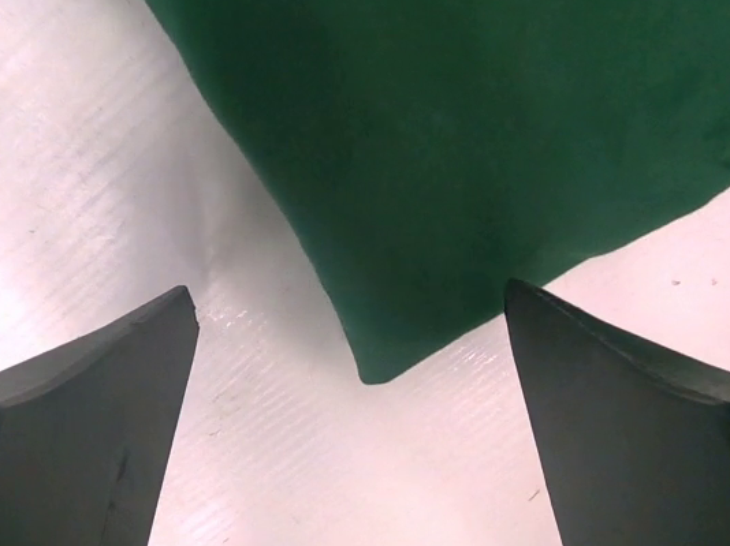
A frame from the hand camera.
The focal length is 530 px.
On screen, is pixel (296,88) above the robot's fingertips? yes
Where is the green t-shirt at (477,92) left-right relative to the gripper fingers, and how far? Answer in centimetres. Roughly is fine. right by 4 cm
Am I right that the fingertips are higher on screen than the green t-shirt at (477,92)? no
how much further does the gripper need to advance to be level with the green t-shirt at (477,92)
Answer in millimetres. about 44 mm
